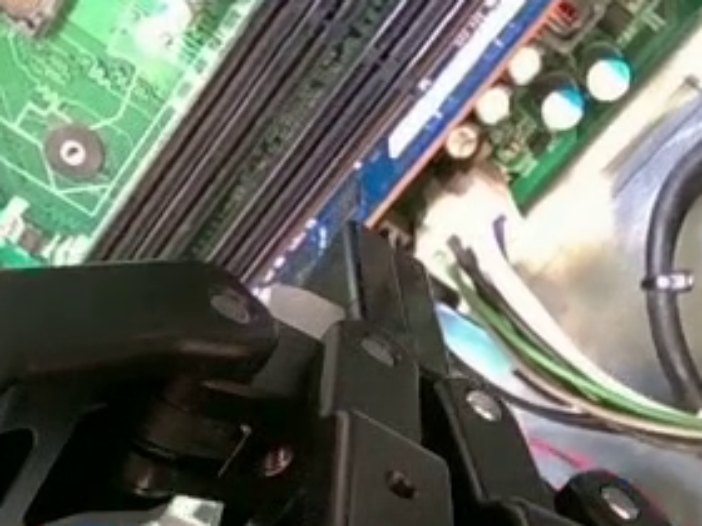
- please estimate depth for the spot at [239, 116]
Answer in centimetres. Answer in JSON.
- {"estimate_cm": 19.2}
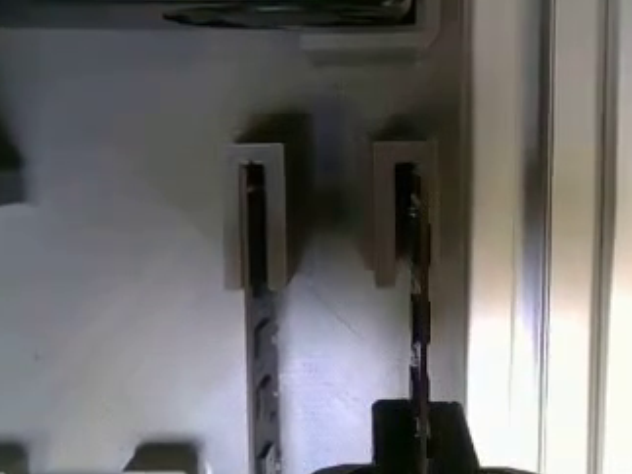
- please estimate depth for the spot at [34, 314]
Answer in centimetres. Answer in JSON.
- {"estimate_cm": 21.3}
